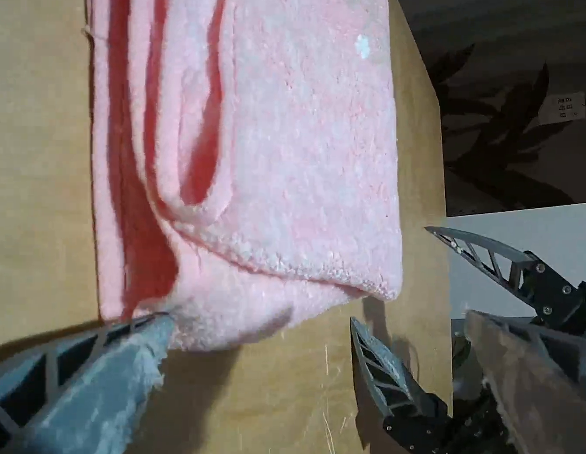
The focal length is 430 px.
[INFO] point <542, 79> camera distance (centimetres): 101.8
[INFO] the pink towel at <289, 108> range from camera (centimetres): 16.3
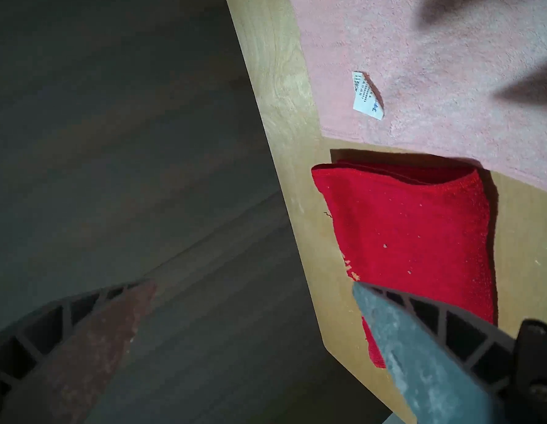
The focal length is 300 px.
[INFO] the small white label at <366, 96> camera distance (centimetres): 23.6
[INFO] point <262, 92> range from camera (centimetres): 37.5
